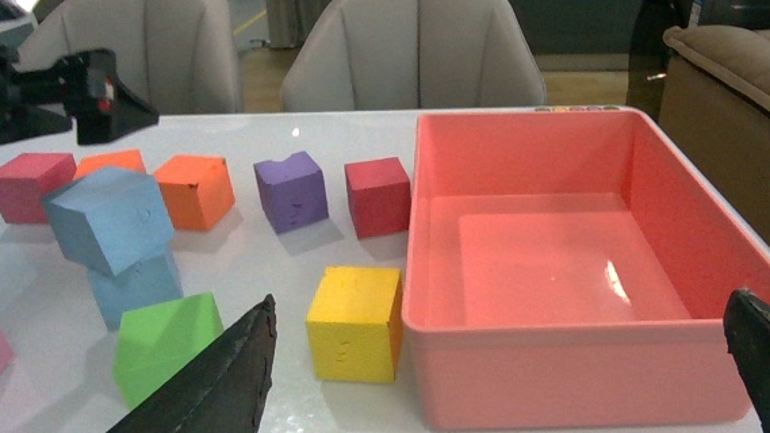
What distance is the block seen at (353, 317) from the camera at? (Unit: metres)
~0.380 m
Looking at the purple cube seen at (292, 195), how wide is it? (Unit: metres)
~0.070 m
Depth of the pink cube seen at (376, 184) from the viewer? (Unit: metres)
~0.548 m
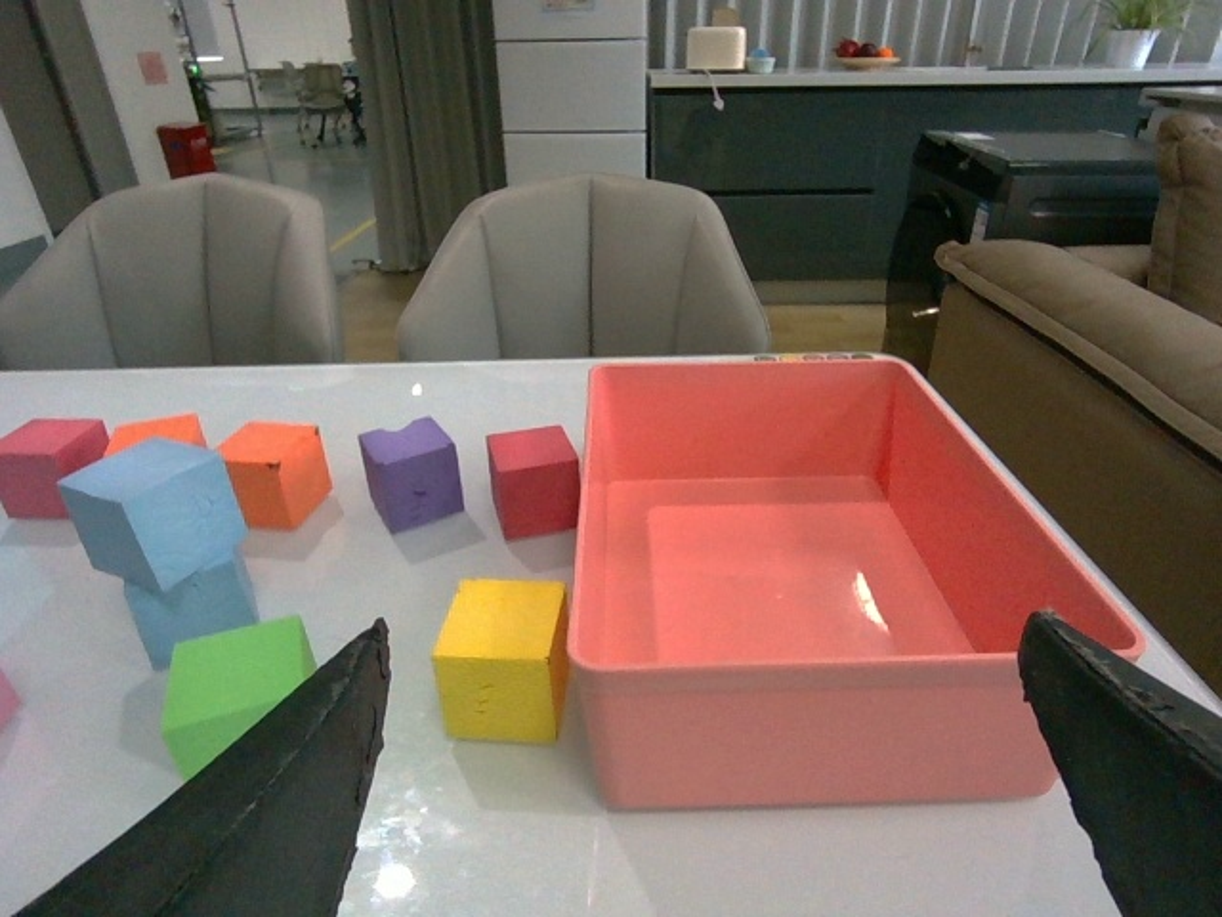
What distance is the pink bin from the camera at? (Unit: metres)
~0.534 m
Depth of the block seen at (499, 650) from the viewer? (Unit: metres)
~0.382 m
